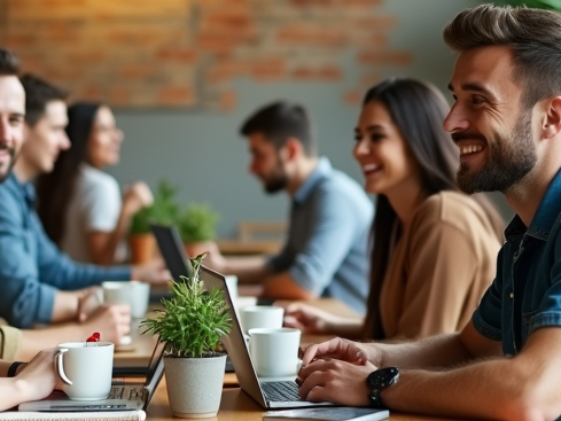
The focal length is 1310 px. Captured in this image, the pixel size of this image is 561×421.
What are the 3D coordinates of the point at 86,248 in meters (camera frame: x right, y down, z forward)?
(-0.85, 0.17, 5.67)

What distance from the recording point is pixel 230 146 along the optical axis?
8.40m

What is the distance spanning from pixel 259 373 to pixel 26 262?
147 centimetres

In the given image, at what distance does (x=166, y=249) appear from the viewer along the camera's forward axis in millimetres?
3951

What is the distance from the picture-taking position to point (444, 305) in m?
2.93

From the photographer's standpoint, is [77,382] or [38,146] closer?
[77,382]

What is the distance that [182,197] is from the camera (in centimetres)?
839

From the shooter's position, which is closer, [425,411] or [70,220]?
[425,411]

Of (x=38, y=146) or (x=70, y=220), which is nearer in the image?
(x=38, y=146)

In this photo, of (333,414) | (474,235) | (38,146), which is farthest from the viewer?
(38,146)

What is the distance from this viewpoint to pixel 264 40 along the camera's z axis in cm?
845

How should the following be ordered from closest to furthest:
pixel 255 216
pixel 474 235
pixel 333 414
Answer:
pixel 333 414
pixel 474 235
pixel 255 216

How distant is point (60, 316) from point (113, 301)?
32 cm

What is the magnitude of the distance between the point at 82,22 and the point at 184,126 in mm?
943

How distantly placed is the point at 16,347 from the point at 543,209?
4.17 ft

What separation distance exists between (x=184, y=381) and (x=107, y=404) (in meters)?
0.15

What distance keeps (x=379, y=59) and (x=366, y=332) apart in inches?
213

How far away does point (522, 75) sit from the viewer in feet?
7.14

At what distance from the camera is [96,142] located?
5.93 m

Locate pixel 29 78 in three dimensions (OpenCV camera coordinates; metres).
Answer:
(-0.86, -0.45, 4.41)

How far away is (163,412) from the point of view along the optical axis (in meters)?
1.99

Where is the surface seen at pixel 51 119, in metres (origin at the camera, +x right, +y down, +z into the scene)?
(-0.78, -0.31, 4.41)

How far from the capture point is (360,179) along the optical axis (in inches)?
333
